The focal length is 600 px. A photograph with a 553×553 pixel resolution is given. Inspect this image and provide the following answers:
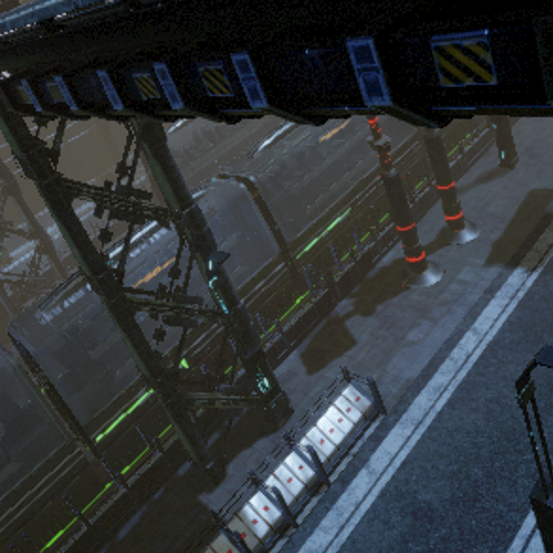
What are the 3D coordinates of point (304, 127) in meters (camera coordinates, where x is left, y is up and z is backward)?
(-1.36, 7.47, -28.95)

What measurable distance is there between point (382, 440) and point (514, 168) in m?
12.8

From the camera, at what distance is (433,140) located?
62.3 feet

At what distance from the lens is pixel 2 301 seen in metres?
25.2

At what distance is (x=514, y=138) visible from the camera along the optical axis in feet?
82.2

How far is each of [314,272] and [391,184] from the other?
4232 mm

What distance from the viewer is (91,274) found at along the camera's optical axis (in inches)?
508

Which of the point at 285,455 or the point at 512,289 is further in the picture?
the point at 512,289

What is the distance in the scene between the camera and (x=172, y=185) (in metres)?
13.7

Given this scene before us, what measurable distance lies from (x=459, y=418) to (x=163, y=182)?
29.6ft

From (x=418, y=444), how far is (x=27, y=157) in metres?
10.9

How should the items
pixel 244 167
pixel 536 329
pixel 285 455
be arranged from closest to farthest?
1. pixel 285 455
2. pixel 536 329
3. pixel 244 167

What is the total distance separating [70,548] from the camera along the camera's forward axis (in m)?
15.5

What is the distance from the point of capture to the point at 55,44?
6967 millimetres

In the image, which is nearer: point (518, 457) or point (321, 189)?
point (518, 457)

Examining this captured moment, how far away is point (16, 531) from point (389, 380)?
10.2m

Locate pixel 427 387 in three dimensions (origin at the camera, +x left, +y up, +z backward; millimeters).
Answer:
(-3826, -2674, -16504)

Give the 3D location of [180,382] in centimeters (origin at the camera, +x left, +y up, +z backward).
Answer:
(250, -254, -1594)

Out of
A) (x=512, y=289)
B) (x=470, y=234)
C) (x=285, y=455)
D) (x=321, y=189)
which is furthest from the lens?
(x=321, y=189)

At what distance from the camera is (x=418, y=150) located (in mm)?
24210

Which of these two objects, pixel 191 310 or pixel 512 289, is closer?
pixel 191 310

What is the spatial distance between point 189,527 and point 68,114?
35.1 ft

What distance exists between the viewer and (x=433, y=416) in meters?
15.8
